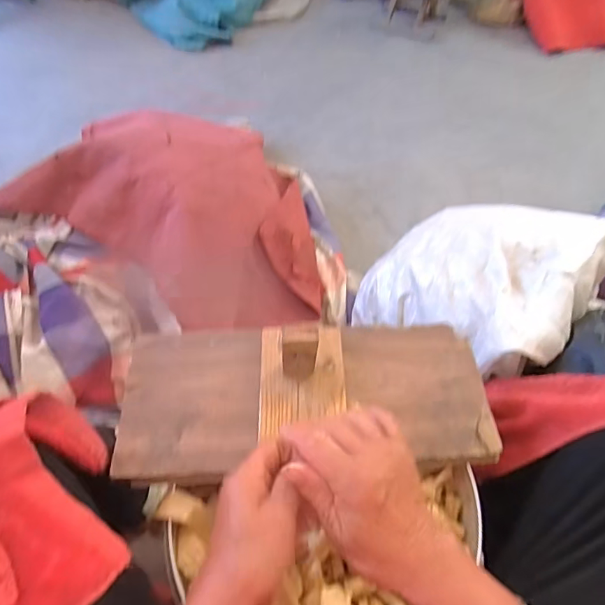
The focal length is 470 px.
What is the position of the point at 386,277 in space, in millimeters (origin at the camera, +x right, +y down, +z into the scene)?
(147, -45, 803)

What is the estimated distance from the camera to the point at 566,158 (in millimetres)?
1262

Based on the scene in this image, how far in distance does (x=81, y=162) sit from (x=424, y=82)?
1042 mm

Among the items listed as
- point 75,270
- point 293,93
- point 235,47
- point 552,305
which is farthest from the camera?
point 235,47

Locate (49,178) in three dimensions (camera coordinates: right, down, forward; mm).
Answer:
(-476, -235, 886)

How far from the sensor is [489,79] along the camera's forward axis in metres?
1.456

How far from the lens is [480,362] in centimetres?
65.5

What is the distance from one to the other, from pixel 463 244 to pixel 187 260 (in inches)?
17.92

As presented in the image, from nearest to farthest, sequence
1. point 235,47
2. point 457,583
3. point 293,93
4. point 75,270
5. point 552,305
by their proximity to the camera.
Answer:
1. point 457,583
2. point 552,305
3. point 75,270
4. point 293,93
5. point 235,47

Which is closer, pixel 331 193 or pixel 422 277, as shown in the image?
pixel 422 277

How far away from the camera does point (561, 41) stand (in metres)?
1.543

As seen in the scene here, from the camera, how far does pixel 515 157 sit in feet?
4.240

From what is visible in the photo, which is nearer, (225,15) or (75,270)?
(75,270)

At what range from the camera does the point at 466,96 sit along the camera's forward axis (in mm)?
1417

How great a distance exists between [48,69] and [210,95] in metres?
0.497

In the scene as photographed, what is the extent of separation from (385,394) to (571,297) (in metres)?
0.334

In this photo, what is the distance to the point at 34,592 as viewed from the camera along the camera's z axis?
333mm

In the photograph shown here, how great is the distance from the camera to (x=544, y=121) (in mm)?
1350

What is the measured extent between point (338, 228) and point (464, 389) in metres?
0.651

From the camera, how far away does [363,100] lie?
130.9 cm

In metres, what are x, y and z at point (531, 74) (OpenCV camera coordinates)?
(0.764, -0.759, 1.490)

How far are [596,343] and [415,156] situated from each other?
759mm

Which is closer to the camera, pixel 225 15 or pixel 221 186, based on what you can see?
pixel 221 186
